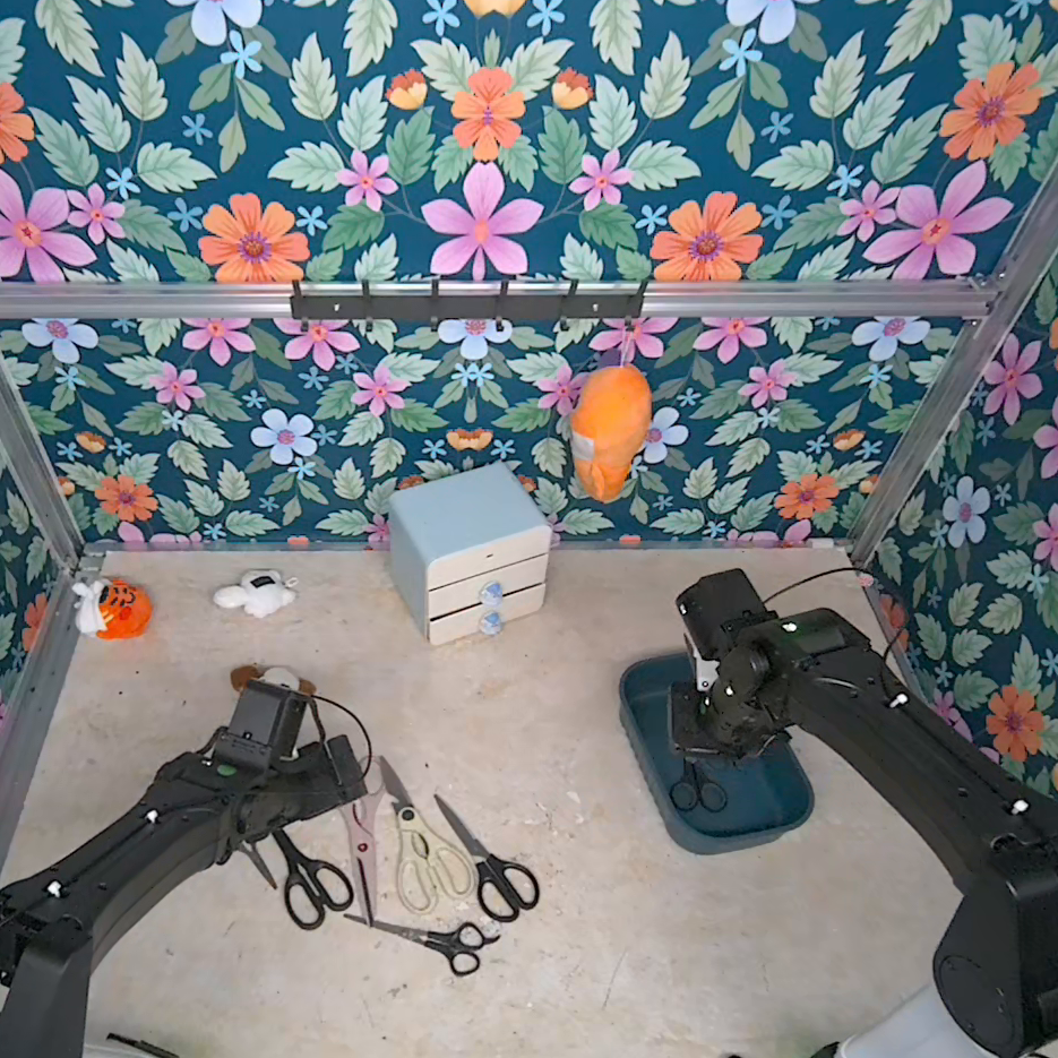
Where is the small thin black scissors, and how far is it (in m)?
(462, 945), 0.861 m
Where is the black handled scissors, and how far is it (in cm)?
(506, 889), 90.2 cm
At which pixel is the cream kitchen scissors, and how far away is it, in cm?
(428, 861), 91.6 cm
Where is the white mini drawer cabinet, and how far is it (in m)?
(470, 549), 1.010 m
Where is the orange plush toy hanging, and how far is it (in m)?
(613, 418), 0.983 m
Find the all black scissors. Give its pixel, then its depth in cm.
(312, 886), 90.1 cm
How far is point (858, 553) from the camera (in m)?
1.248
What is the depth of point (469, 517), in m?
1.048
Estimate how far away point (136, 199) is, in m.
0.877
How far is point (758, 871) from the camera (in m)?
0.922
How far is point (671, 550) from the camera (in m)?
1.248
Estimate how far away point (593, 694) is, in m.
1.059
